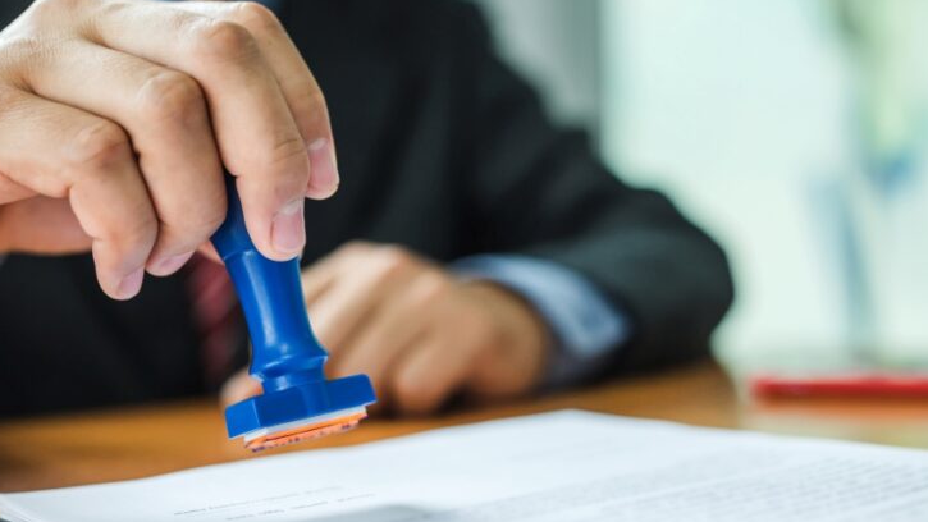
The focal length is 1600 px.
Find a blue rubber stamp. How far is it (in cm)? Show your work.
Location: (280, 348)
Edges: (228, 178), (312, 438)
Size in pixels = sqrt((312 - 228)**2 + (438 - 178)**2) = 273 px
Actual size ~ 6.5 cm
Distance = focal length * actual size / size in pixels = 1600 * 6.5 / 273 = 38.1 cm
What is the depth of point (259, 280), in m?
0.39
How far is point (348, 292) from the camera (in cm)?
54.7
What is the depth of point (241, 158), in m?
0.39
